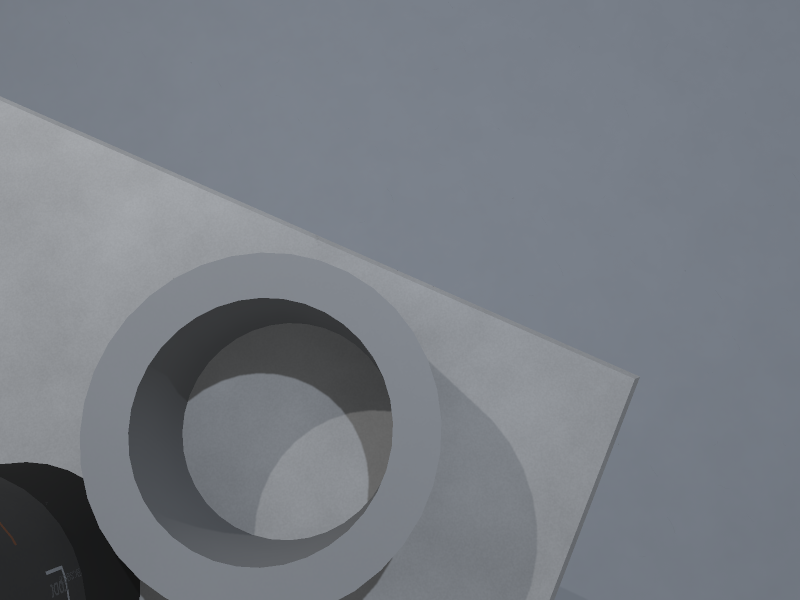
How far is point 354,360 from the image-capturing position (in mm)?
246

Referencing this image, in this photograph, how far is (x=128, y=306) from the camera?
0.821 ft

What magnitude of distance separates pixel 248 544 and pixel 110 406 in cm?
6.3

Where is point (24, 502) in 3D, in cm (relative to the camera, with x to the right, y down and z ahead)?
(-10.6, 5.7, 19.2)

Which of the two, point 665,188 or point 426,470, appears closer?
point 426,470

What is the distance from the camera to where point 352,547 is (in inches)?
7.39

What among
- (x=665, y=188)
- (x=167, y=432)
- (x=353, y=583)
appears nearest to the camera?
(x=353, y=583)

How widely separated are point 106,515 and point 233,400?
0.206ft

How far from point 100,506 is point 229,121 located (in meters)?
0.82

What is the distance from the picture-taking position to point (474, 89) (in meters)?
0.94

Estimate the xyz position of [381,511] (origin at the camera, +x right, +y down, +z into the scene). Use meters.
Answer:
(-0.005, 0.059, 0.189)

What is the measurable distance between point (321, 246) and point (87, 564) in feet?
0.42

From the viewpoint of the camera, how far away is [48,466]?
23.6cm

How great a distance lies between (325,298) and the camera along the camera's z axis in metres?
0.20

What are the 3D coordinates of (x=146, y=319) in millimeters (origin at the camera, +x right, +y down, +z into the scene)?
(-75, 6, 200)

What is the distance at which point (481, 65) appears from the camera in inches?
37.44

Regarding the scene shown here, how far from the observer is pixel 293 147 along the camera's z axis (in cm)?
93.0

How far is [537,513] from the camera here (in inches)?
9.25

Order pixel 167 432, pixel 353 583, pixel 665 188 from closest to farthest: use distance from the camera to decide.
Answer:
pixel 353 583 < pixel 167 432 < pixel 665 188

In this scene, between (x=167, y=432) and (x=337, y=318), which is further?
(x=167, y=432)

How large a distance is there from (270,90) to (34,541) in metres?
0.85

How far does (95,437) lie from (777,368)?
88.4 centimetres

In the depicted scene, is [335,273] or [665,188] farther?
[665,188]
